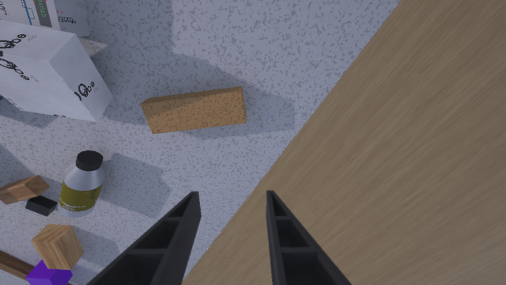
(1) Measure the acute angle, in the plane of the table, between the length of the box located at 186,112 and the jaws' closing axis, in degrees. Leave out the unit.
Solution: 7
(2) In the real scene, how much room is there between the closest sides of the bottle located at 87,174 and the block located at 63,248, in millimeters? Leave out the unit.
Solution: 98
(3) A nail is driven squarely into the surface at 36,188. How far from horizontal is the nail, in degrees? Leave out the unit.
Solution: 1
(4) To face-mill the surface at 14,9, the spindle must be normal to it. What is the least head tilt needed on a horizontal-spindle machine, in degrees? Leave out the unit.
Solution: 90
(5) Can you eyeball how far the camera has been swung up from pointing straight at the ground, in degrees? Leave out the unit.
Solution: 29
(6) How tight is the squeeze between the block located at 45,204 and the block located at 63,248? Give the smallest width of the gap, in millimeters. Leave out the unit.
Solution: 40
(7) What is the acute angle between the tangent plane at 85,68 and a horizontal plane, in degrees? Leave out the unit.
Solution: 90
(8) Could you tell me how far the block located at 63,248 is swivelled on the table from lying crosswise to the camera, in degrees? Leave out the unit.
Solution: 83
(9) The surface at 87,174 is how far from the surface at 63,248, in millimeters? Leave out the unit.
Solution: 215
